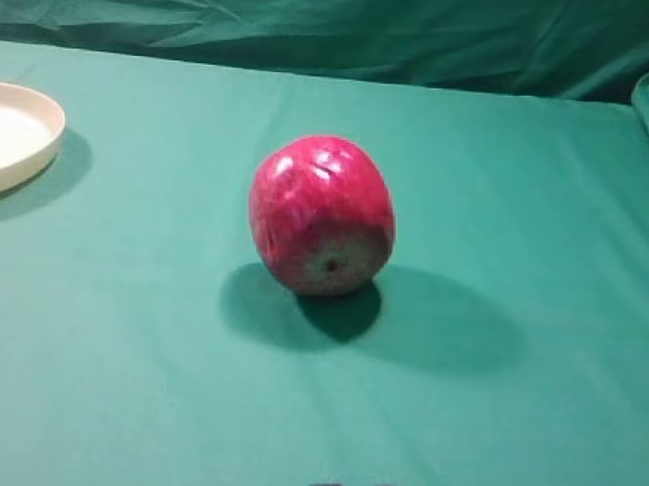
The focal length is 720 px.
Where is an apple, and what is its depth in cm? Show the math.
Location: (321, 214)
Opposite edges: (322, 136), (322, 295)
Span in the image = 295 − 136 = 159 px
True span ≈ 8.2 cm
Distance from the camera = focal length × true span ÷ span in the image = 720 × 8.2 ÷ 159 = 37.1 cm
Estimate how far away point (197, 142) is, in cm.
54.5
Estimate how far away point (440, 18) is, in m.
0.666
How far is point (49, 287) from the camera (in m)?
0.390
